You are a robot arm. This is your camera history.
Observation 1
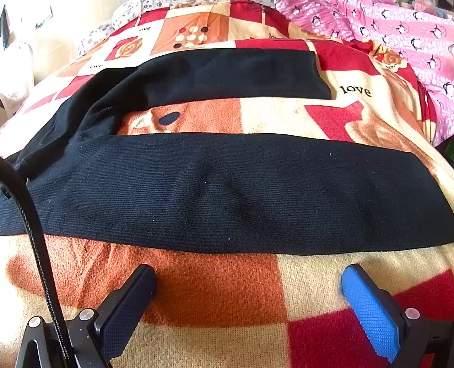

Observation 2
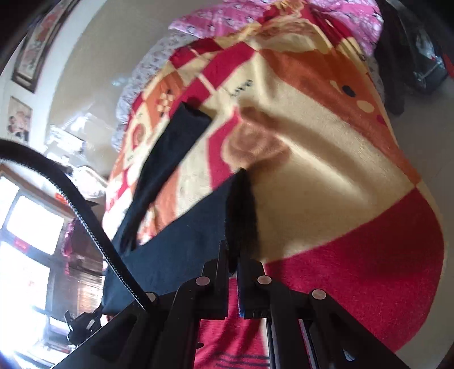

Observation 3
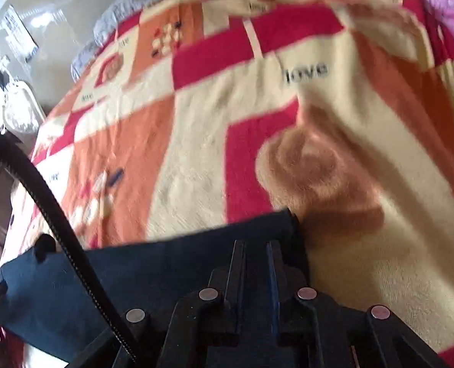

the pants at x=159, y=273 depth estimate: 6 inches
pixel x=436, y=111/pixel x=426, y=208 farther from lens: Pixel x=436, y=111
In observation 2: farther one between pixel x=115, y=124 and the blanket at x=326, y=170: Pixel x=115, y=124
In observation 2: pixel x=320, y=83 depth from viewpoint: 7 inches
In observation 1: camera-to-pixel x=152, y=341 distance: 3 inches
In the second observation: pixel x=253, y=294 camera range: 3 inches
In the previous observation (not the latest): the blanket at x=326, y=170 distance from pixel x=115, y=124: 69 inches
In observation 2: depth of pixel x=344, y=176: 4 inches
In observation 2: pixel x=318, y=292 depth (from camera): 3 inches
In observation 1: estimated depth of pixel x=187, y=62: 12 inches
